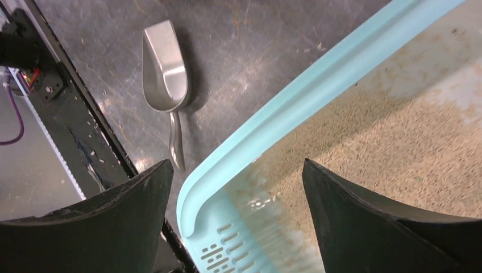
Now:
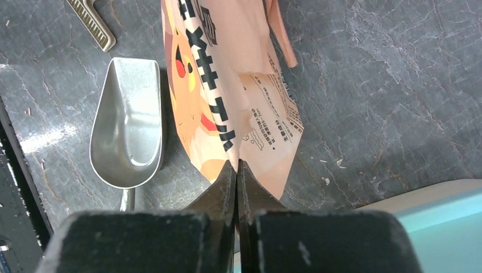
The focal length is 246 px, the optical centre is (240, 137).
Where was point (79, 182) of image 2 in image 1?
[145, 129]
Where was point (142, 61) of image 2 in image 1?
[162, 24]
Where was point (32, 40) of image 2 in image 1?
[97, 45]
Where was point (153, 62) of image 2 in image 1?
[169, 21]
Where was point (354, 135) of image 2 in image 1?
[325, 21]
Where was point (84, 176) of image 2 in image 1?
[146, 123]
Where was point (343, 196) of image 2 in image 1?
hidden
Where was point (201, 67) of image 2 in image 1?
out of view
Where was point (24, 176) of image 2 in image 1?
[111, 137]
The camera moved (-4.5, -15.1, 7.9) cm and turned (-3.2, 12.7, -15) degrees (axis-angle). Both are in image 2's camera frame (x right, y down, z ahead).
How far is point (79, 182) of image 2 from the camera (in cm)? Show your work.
Match in image 1: (145, 129)
Lens distortion: small
Without the rotation = (145, 129) rotated by (3.2, -12.7, 15) degrees = (83, 78)
Disparity in y = 78 - 182 = -104 px
Pixels from centre = 78 - 137 = -59 px
Depth = (focal length * move down - pixels from centre * move ahead) / disparity = (246 * (-15.1) - (-59) * 7.9) / (-104) = (-3714.6 - (-466.1)) / (-104) = -3248.5 / (-104) = 31.2 cm
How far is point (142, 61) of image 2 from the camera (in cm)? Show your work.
Match in image 1: (162, 24)
Lens distortion: small
Without the rotation = (162, 24) rotated by (3.2, -12.7, 15) degrees = (133, -30)
Disparity in y = -30 - 61 = -91 px
Pixels from centre = -30 - 137 = -167 px
Depth = (focal length * move down - pixels from centre * move ahead) / disparity = (246 * (-15.1) - (-167) * 7.9) / (-91) = (-3714.6 - (-1319.3)) / (-91) = -2395.3 / (-91) = 26.3 cm
